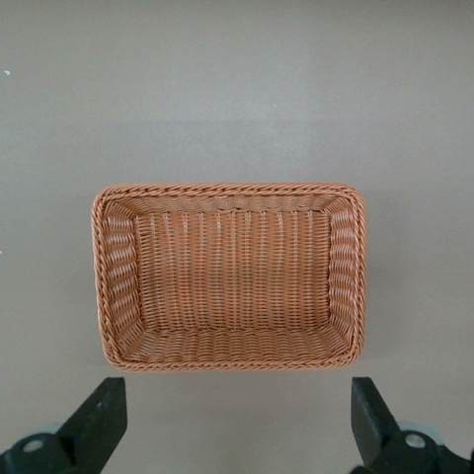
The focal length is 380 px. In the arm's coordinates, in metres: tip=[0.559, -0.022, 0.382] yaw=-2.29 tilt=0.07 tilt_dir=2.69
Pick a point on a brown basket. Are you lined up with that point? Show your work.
Brown basket: pixel (222, 276)
Spot straight below the gripper: (251, 243)
Gap right in the picture ~ -0.041 m
Gap up in the picture ~ -0.047 m
Picture right, in the arm's axes = (cos(yaw), sin(yaw)) = (cos(-2.29), sin(-2.29)) = (-0.659, -0.752)
Picture up, in the arm's axes = (-sin(yaw), cos(yaw)) = (0.752, -0.659)
Move = gap right * picture right + gap up * picture up = -0.041 * (-0.659, -0.752) + (-0.047) * (0.752, -0.659) = (-0.008, 0.062) m
New position = tip + move = (0.559, -0.022) + (-0.008, 0.062) = (0.551, 0.040) m
Distance to move = sqrt((-0.008)**2 + 0.062**2) = 0.063 m
Lined up (within 0.02 m)? 0.063 >= 0.02, so no
